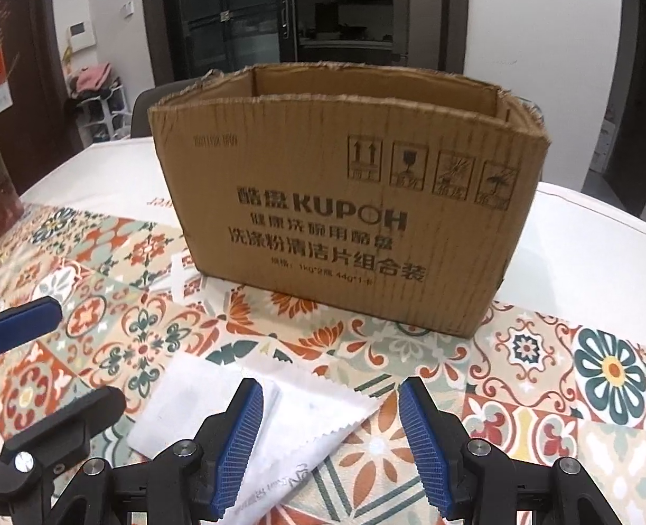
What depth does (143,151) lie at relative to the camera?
0.575 m

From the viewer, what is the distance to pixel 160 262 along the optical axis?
0.290 metres

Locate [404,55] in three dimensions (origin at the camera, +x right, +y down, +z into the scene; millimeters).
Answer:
(355, -943, 1222)

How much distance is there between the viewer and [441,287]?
18.4 cm

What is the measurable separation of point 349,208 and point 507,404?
15.6 centimetres

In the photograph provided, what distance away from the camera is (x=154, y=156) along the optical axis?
53.5 centimetres

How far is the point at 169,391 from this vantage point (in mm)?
180

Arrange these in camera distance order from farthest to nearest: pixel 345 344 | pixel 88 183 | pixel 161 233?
pixel 88 183, pixel 161 233, pixel 345 344

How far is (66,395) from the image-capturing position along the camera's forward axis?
0.179 m

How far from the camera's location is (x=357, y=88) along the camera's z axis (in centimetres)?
25.5

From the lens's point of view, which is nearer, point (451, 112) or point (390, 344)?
point (451, 112)

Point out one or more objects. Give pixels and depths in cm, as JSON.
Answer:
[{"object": "cloth", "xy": [293, 421], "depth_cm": 17.1}]

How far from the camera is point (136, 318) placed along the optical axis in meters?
0.236

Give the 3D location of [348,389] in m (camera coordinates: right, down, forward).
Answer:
(0.016, 0.076, 0.185)

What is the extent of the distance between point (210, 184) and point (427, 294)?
0.152 m

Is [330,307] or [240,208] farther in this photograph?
[330,307]

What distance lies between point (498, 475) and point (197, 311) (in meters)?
0.231

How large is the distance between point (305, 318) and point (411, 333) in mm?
76
